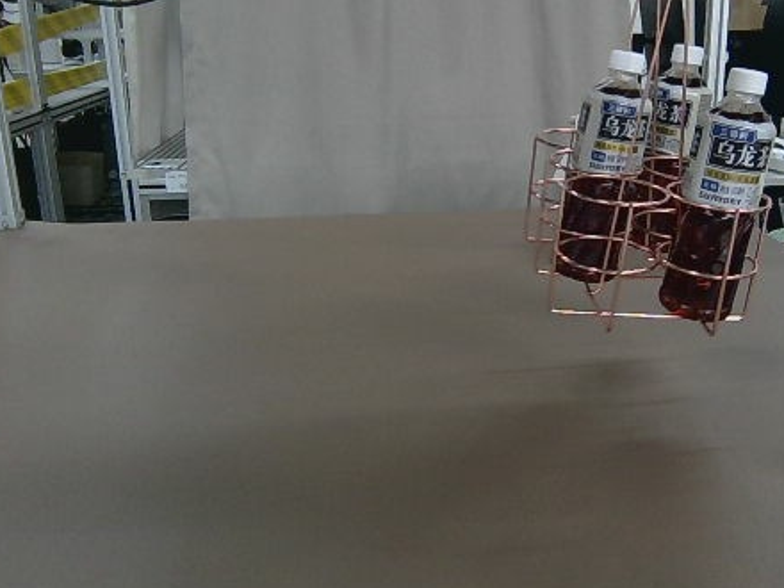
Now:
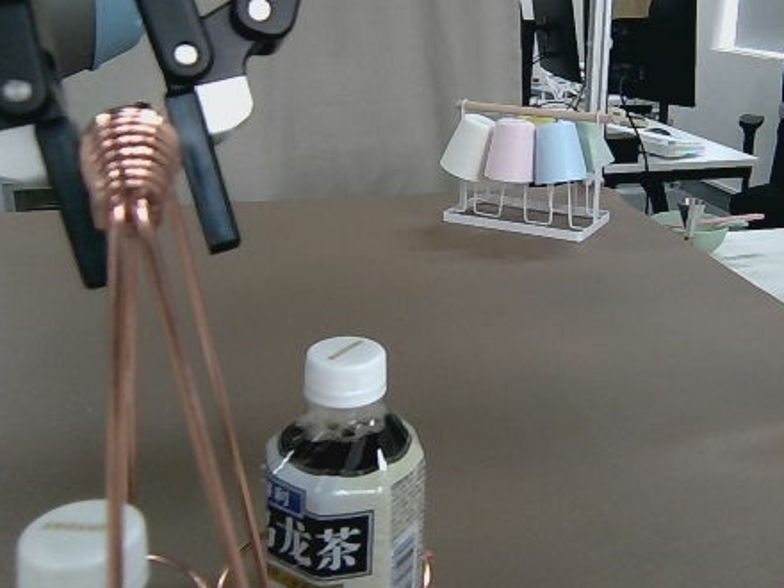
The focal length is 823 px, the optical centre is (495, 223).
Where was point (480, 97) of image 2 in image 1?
hidden
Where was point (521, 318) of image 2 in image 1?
[638, 334]
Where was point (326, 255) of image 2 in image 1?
[443, 267]
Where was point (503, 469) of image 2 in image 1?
[626, 485]
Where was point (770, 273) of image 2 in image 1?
out of view
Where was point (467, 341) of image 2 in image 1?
[585, 355]
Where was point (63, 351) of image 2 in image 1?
[203, 354]
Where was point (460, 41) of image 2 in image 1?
[571, 56]
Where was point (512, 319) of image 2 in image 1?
[629, 335]
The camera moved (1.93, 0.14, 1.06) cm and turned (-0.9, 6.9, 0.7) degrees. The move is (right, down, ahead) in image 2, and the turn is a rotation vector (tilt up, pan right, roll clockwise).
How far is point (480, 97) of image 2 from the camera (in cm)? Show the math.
Same point in image 1: hidden, so can't triangulate
Depth by eye: about 202.3 cm
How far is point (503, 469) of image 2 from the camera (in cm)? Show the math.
Same point in image 1: (626, 485)
Lens distortion: small
With the camera's turn undone = (626, 485) rotated by (0.9, -6.9, -0.7) degrees = (528, 467)
Parallax in x = 528 - 503 = 25 px
Pixels from centre = 528 - 495 = 33 px
Depth = (focal length * move right - pixels from centre * move ahead) / parallax = (823 * 1.93 - 33 * 1.06) / 25 = (1588.39 - 34.98) / 25 = 1553.41 / 25 = 62.1 cm
